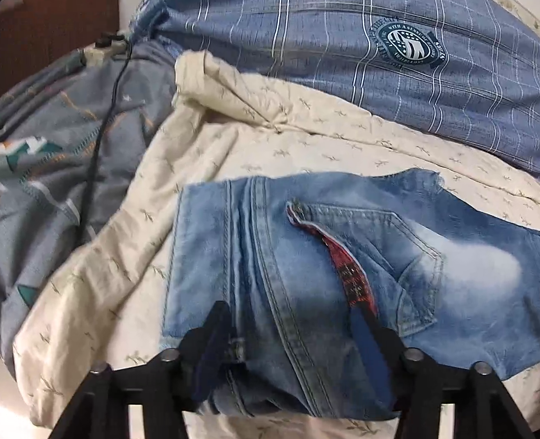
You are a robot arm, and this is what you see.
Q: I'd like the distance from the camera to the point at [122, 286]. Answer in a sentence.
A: The point at [122, 286] sits about 17.5 cm away.
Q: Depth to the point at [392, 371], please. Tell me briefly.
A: About 6.2 cm.
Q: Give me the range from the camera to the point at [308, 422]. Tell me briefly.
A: Estimated at 12.8 cm.
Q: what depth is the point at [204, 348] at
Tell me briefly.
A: 7.8 cm from the camera.
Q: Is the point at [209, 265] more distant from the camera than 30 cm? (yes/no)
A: No.
